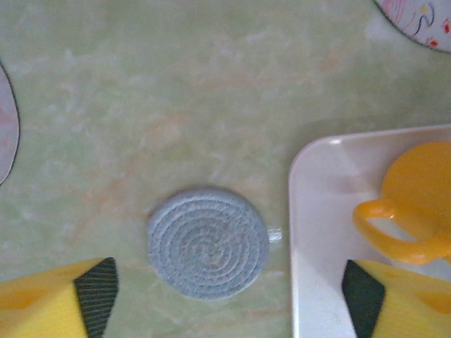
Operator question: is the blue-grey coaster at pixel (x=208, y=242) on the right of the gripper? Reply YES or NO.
NO

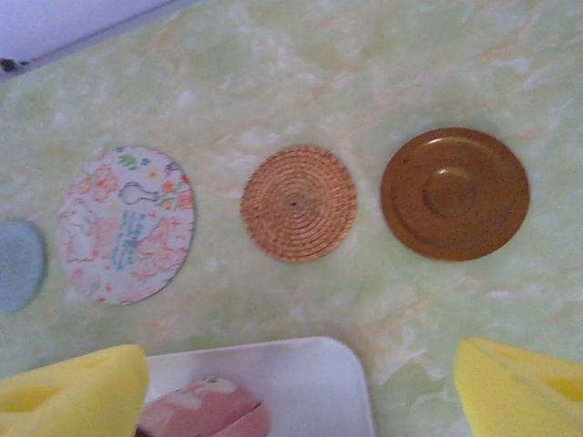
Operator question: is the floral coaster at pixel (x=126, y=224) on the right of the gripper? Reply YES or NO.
NO

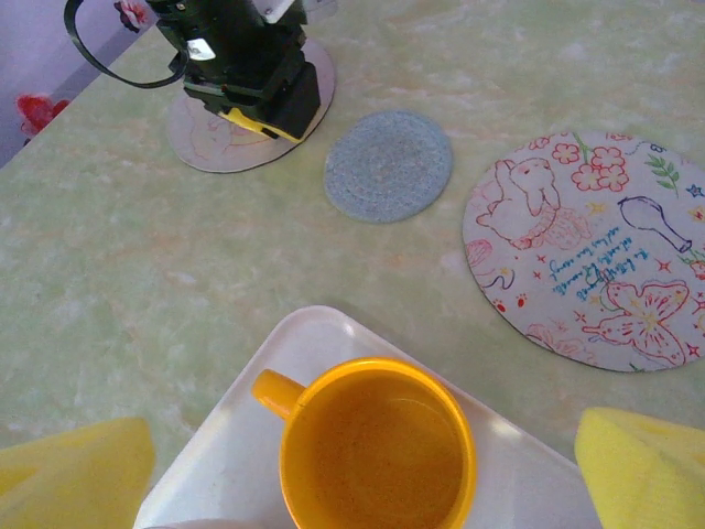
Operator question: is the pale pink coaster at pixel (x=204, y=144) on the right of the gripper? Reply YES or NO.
NO

